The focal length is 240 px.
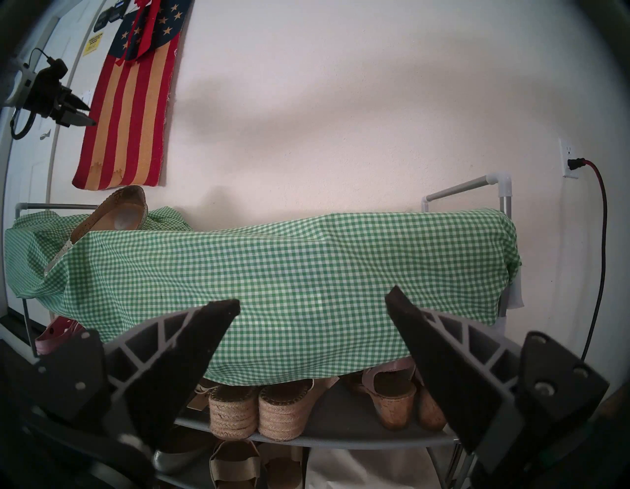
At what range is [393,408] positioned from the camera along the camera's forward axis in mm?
305

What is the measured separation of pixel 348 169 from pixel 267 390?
1.573 feet

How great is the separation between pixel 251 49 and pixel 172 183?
427 millimetres

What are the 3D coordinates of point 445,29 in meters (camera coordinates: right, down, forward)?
(0.371, -0.582, 0.534)

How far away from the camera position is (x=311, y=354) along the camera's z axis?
0.233m

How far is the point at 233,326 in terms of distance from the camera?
236 millimetres

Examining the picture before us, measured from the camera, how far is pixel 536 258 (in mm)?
521

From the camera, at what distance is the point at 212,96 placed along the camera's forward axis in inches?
23.82

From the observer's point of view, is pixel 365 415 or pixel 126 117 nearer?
pixel 365 415

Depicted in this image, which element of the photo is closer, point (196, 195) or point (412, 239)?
point (412, 239)

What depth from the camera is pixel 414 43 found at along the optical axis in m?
0.546

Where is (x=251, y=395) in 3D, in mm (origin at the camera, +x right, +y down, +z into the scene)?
(-78, 203, 292)

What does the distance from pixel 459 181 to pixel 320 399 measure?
550 mm

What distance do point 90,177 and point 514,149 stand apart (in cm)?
120.7

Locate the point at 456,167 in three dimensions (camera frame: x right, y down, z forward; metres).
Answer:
(0.347, -0.174, 0.542)

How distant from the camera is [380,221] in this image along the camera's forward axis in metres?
0.241

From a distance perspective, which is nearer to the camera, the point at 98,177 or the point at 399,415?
the point at 399,415

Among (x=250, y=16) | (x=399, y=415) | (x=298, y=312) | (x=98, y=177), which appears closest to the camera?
(x=298, y=312)

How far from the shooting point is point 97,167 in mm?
640

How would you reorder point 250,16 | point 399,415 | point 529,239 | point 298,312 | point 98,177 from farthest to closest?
point 98,177, point 250,16, point 529,239, point 399,415, point 298,312

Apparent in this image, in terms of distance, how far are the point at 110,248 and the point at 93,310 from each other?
8.7 cm

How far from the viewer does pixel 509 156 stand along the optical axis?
525 millimetres

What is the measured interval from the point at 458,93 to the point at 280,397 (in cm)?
74.7
